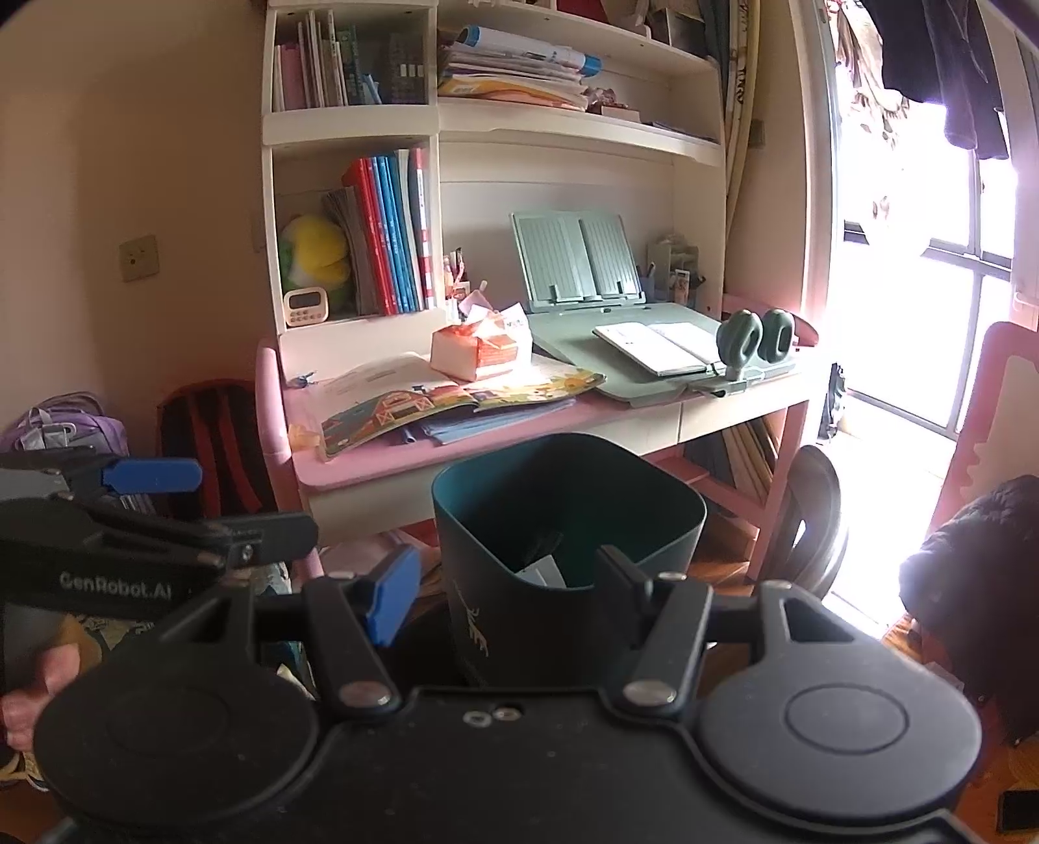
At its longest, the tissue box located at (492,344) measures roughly 15.4 centimetres.
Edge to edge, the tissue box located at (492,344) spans 9.8 centimetres.
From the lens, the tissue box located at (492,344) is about 65.5 centimetres away.
